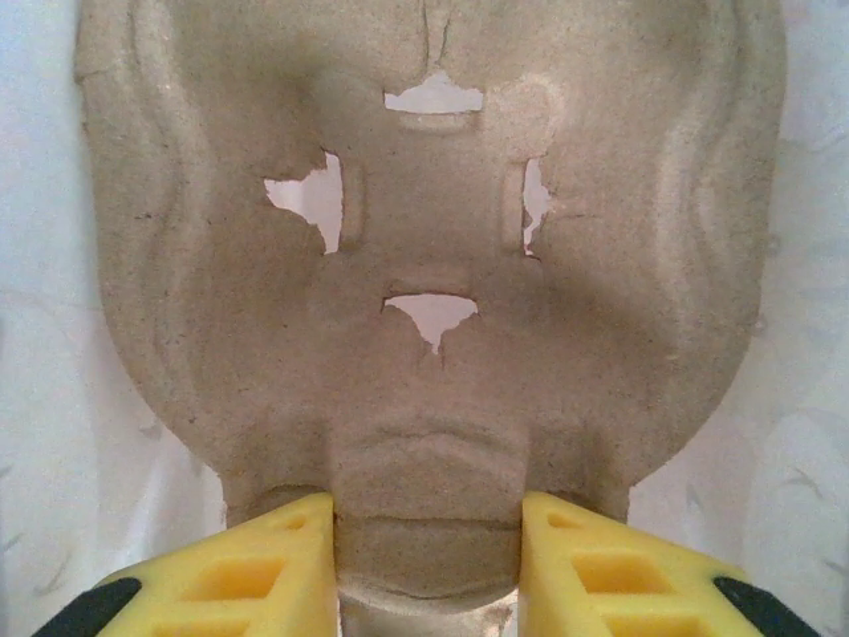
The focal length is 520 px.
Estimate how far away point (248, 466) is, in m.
0.091
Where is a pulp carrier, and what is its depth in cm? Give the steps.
Pixel: (425, 398)
Endpoints: (108, 318), (755, 318)
Span in pixels = 755 - 108 = 647 px
Real span ~ 10.1 cm
Distance from the camera = focal length * real span / span in pixels = 520 * 10.1 / 647 = 8.1 cm
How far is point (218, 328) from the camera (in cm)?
8.7
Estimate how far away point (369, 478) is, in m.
0.083
